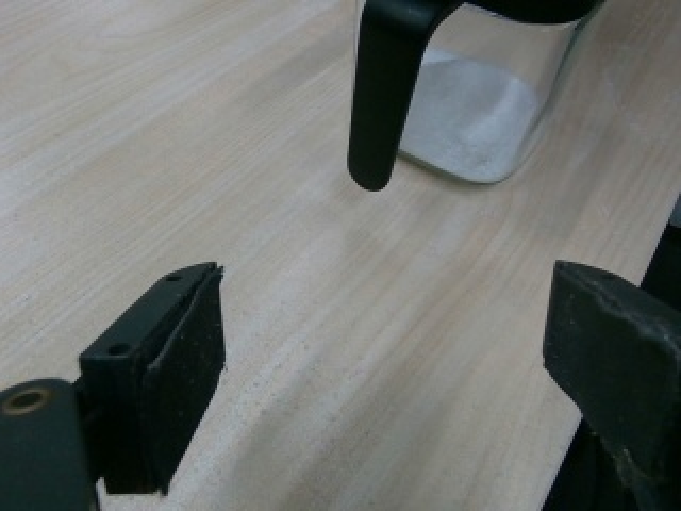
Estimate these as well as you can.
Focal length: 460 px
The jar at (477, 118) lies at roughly 0.161 m from the camera.
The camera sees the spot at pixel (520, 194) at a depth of 0.180 m.
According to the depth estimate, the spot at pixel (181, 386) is 0.077 m from the camera.
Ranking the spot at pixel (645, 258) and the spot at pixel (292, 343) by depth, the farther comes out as the spot at pixel (645, 258).
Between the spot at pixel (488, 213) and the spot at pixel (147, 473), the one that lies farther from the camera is the spot at pixel (488, 213).
